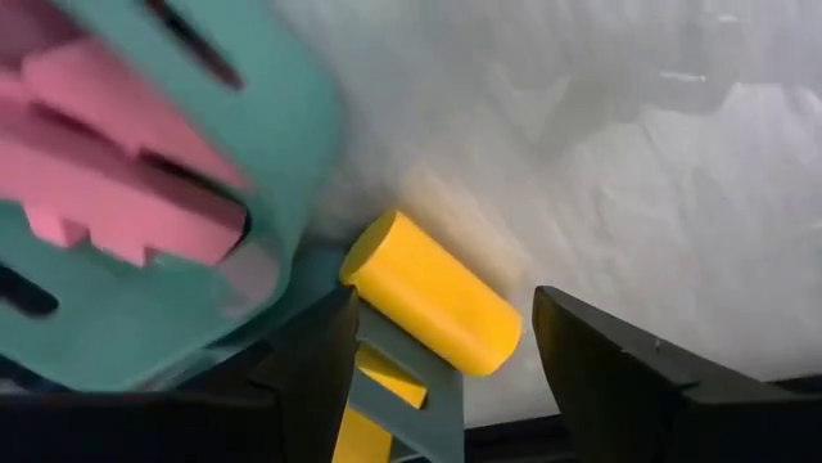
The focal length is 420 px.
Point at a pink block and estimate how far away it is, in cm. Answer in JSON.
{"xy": [81, 81], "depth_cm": 11.0}
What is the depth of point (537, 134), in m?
0.127
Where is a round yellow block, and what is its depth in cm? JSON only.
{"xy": [409, 277], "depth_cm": 12.9}
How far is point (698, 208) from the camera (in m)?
0.131
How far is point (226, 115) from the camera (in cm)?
8.5
